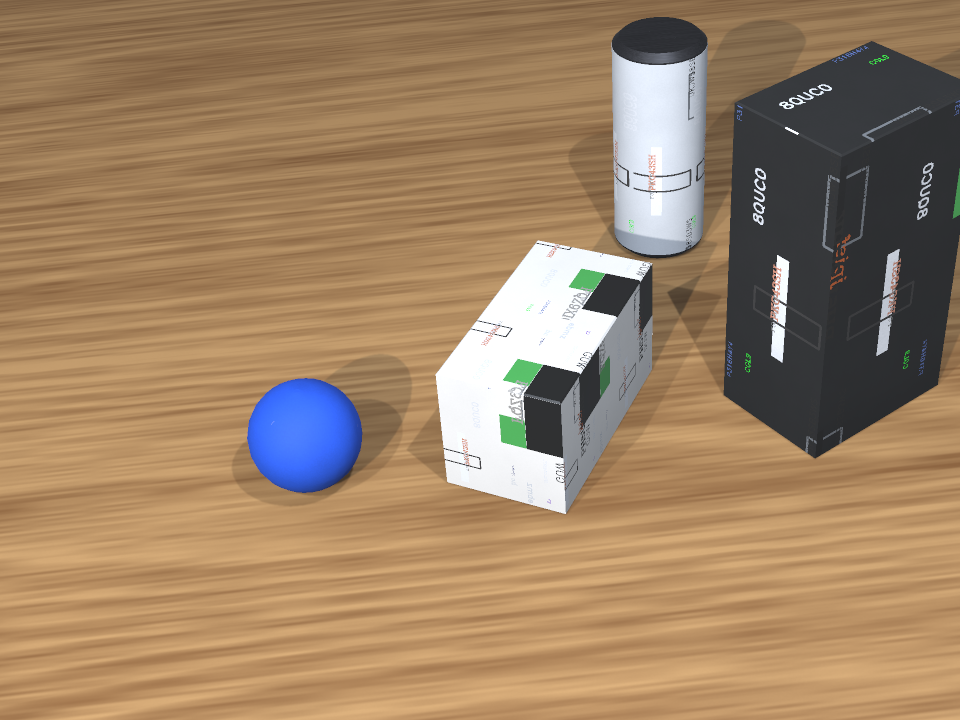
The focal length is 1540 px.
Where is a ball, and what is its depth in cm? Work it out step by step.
Pixel: (304, 435)
Opposite edges: (247, 435), (361, 435)
Size in the image = 361 - 247 = 114 px
Actual size ≈ 5.5 cm
Depth = focal length × actual size / size in the image = 1540 × 5.5 / 114 = 74.3 cm
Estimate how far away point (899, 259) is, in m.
0.726
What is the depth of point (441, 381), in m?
0.730
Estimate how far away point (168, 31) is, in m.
1.210
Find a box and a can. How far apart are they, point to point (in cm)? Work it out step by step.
Box: pixel (841, 243), depth ≈ 69.1 cm
Can: pixel (659, 135), depth ≈ 86.0 cm
Difference across the image ≈ 9.6 cm
Depth difference = 86.0 - 69.1 = 16.9 cm
Distance = √(difference across the image² + depth difference²) = √(9.6² + 16.9²) = 19.4 cm
